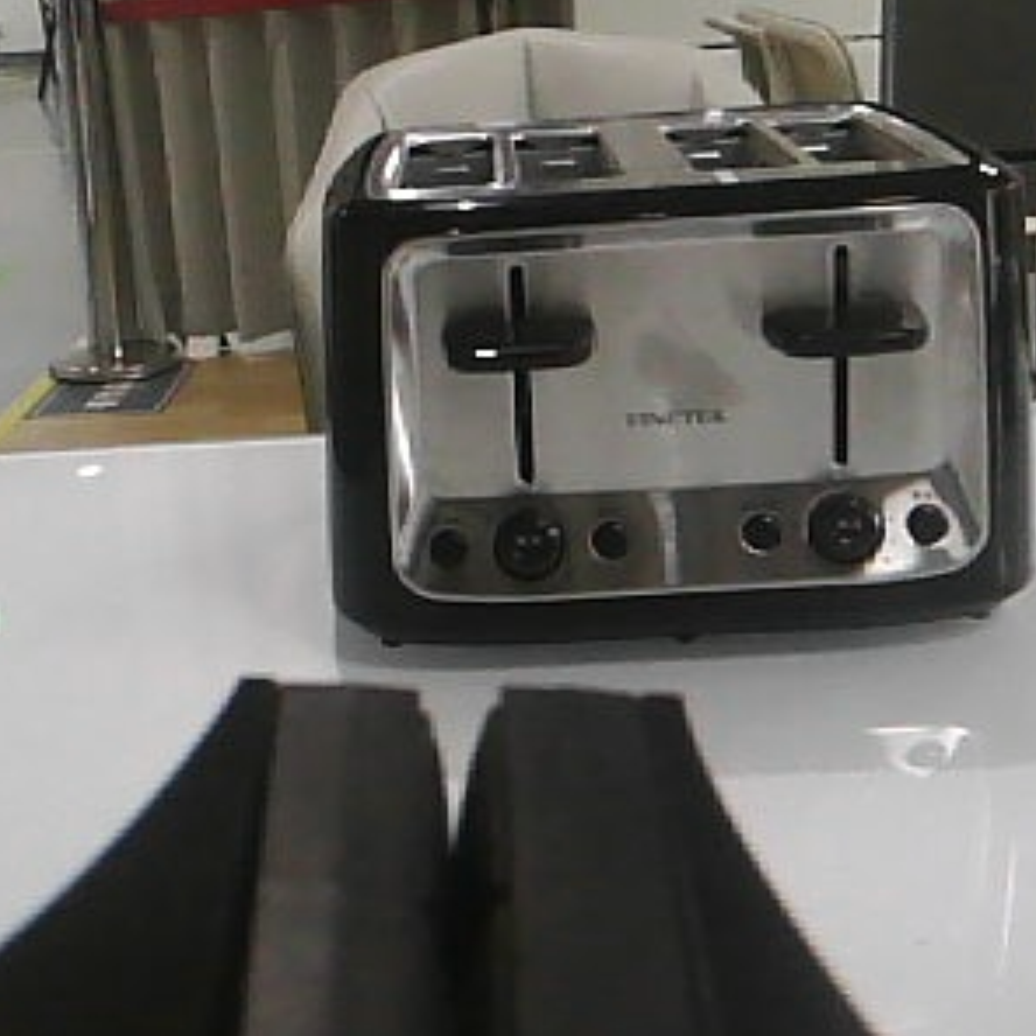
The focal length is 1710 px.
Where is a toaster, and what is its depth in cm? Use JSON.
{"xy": [680, 372], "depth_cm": 62.2}
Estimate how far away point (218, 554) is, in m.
0.79
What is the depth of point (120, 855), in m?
0.09
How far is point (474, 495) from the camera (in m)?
0.64
